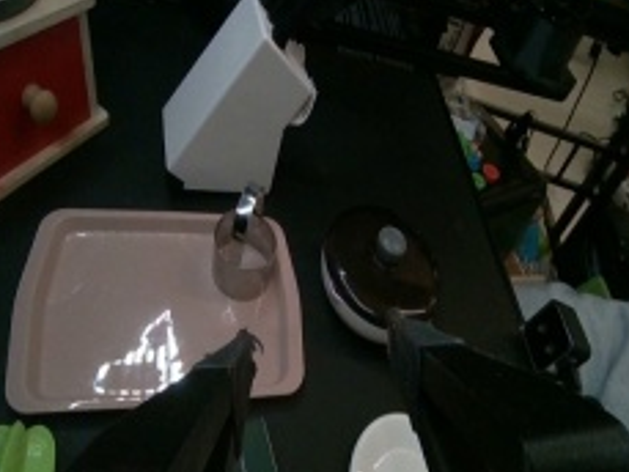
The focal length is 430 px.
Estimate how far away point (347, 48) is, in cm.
74.0
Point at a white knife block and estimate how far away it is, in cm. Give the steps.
Pixel: (223, 124)
Edge pixels: (194, 70), (281, 132)
Size in pixels = √((281 − 194)² + (132 − 70)²) = 107 px
Physical size ≈ 11.2 cm
Distance from the camera = focal length × physical size / size in pixels = 430 × 11.2 / 107 = 45.0 cm
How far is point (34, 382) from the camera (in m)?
0.34
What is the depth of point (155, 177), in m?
0.48
